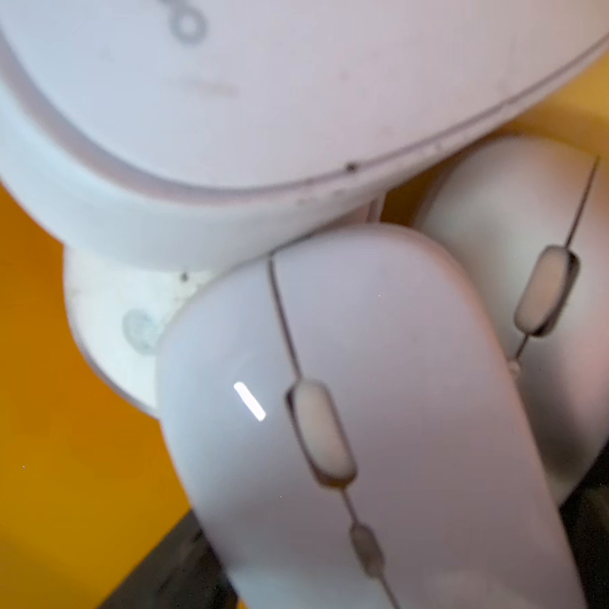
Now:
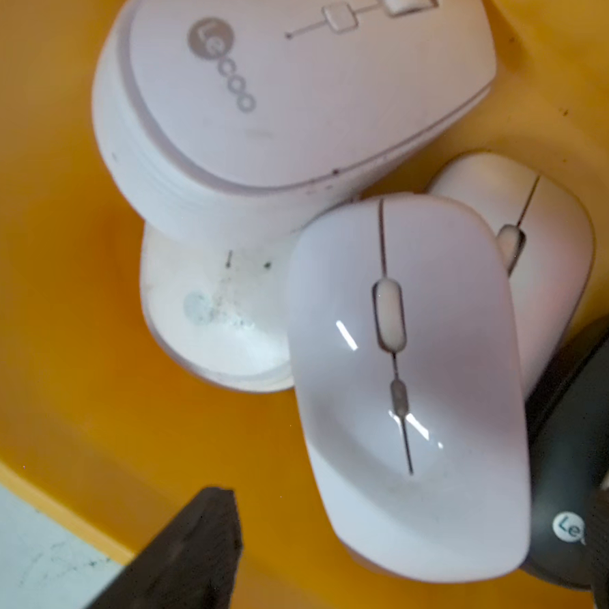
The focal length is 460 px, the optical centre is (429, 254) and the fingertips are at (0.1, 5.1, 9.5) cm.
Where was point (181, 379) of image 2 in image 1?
[126, 414]
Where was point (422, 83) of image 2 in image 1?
[513, 17]
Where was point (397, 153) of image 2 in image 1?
[459, 138]
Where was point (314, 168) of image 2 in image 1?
[312, 159]
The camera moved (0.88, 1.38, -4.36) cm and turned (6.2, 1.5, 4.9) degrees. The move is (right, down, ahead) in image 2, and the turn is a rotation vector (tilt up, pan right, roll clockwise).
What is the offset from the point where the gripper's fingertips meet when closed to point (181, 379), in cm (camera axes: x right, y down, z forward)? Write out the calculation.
Same point in image 1: (126, 414)
Lens distortion: small
Corrected for the turn = (126, 414) rotated by (-6.2, -1.5, -4.9) degrees = (111, 504)
Shift in y = 504 - 379 = 125 px
Pixels from centre = 504 - 254 = 250 px
Depth = (focal length × move down - pixels from centre × move ahead) / shift = (460 × 1.38 - 250 × (-4.36)) / 125 = (634.8 - (-1090)) / 125 = 1724.8 / 125 = 13.8 cm
Right of the camera ≈ -7.4 cm
Down from the camera ≈ 3.5 cm
From the fingertips = (right, down, depth) - fingertips = (-7.4, 3.5, 13.8) - (0.1, 5.1, 9.5) = (-7.5, -1.6, 4.3) cm
Is that point where the fingertips would close? no
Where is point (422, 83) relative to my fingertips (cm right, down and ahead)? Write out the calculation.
Same point in image 1: (513, 17)
Lens distortion: small
Corrected for the turn = (513, 17) rotated by (-6.2, -1.5, -4.9) degrees = (480, 72)
Shift in x = 480 - 422 = 58 px
Pixels from centre = 480 - 429 = 51 px
Depth = (focal length × move right - pixels from centre × move ahead) / shift = (460 × 0.88 - 51 × (-4.36)) / 58 = (404.8 - (-222.36)) / 58 = 627.16 / 58 = 10.8 cm
Right of the camera ≈ -0.1 cm
Down from the camera ≈ -3.8 cm
From the fingertips = (right, down, depth) - fingertips = (-0.1, -3.8, 10.8) - (0.1, 5.1, 9.5) = (-0.2, -8.9, 1.3) cm
Is that point where the fingertips would close? no
